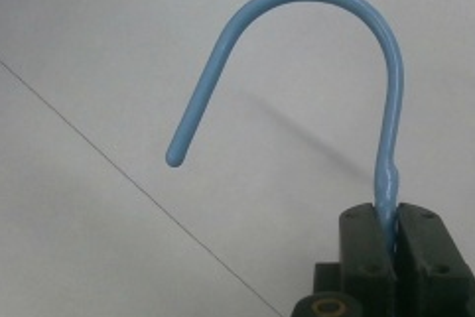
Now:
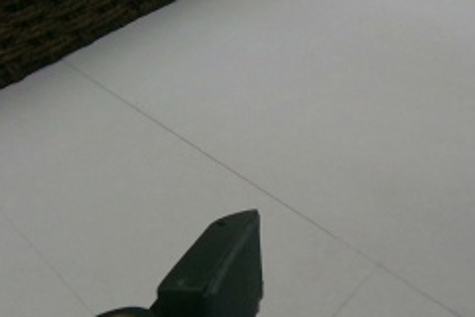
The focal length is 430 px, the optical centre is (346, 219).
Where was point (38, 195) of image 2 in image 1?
out of view
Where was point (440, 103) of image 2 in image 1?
out of view
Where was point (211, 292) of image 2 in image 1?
on the gripper
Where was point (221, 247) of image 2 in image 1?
on the gripper
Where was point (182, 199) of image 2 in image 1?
[150, 305]
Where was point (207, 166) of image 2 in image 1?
[179, 243]
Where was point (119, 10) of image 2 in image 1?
out of view
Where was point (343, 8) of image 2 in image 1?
out of view
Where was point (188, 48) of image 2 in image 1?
out of view
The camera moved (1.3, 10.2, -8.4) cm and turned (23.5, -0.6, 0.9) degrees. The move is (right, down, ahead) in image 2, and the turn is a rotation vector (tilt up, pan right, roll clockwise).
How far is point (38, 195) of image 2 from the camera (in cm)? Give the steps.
In image 1: out of view, so can't triangulate
Depth by eye ≈ 22.4 cm
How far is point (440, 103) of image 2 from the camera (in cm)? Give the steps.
In image 1: out of view, so can't triangulate
Depth by eye ≈ 24.8 cm
